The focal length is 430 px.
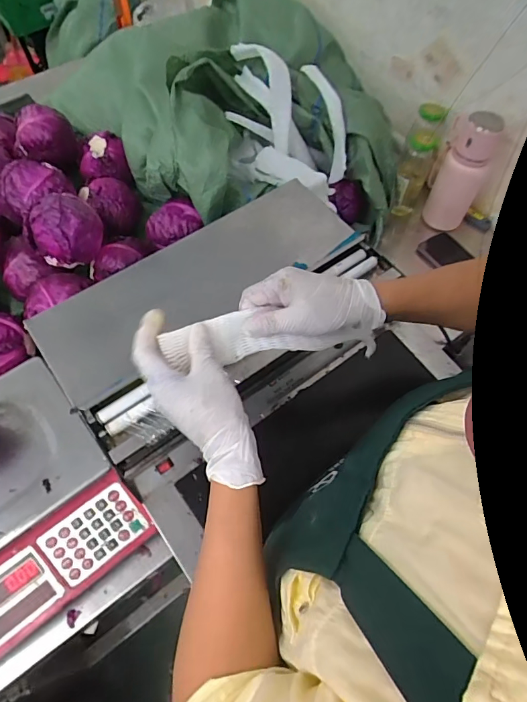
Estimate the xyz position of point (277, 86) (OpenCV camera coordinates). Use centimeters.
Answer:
(2.5, -45.1, 74.1)

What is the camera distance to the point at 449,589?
20.1cm

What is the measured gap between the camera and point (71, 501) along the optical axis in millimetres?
546

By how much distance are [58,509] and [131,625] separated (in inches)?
27.30

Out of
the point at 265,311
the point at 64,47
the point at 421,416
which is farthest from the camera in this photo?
the point at 64,47

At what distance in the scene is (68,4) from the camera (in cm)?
113.8

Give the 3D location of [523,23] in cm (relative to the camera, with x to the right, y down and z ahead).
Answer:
(42.5, -53.7, 71.2)

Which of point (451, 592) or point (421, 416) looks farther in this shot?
point (421, 416)

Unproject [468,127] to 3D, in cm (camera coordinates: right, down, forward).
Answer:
(34.6, -37.7, 73.4)

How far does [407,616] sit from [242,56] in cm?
79.7

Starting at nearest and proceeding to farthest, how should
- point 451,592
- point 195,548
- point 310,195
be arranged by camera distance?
point 451,592 → point 195,548 → point 310,195

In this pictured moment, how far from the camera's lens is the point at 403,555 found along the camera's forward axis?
23.5 centimetres

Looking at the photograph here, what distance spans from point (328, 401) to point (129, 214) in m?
0.501

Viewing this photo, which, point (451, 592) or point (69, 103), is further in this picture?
point (69, 103)

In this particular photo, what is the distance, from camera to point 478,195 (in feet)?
2.809

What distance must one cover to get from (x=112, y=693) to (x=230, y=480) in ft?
3.568

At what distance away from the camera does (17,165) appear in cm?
71.1

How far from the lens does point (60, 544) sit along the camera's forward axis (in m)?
0.546

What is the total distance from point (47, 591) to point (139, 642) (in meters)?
0.745

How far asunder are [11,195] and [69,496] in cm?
49.4

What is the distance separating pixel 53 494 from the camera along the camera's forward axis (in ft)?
1.771

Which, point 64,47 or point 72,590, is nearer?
point 72,590

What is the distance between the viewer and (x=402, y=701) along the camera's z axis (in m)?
0.180
